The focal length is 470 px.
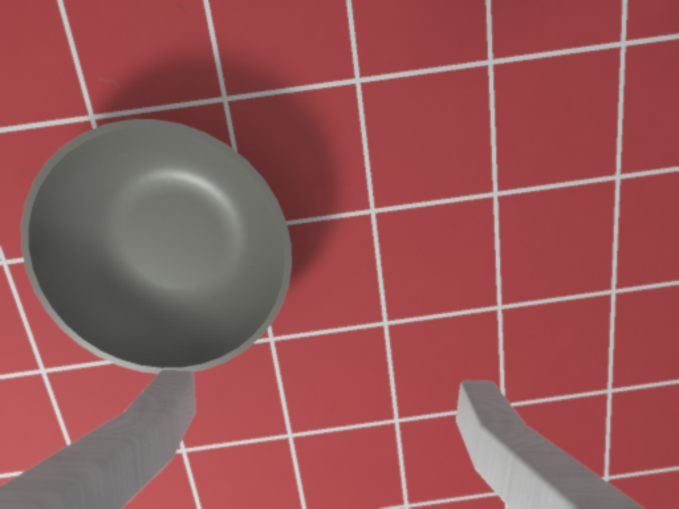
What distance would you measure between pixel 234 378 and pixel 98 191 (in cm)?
11.2

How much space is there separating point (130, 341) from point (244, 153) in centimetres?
10.2

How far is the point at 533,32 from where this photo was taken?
20.5 centimetres

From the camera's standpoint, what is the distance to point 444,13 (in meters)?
0.20

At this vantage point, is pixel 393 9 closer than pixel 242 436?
Yes

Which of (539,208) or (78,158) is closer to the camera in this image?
(78,158)

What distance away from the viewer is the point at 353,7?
0.20 m

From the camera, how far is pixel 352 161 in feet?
0.71

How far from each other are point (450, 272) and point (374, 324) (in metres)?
0.05

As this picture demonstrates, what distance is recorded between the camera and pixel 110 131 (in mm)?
185

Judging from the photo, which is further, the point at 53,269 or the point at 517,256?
the point at 517,256

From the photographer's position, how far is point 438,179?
22.2 cm

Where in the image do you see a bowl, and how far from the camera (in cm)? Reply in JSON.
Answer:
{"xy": [155, 245], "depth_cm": 22.1}

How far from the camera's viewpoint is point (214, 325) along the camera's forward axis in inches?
8.87

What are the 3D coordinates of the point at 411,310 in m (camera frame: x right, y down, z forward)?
(0.037, 0.029, 0.240)

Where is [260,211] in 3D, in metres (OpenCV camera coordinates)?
(-0.035, -0.019, 0.208)

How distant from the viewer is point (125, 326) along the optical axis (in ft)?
0.73

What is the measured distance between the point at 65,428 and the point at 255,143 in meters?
0.18
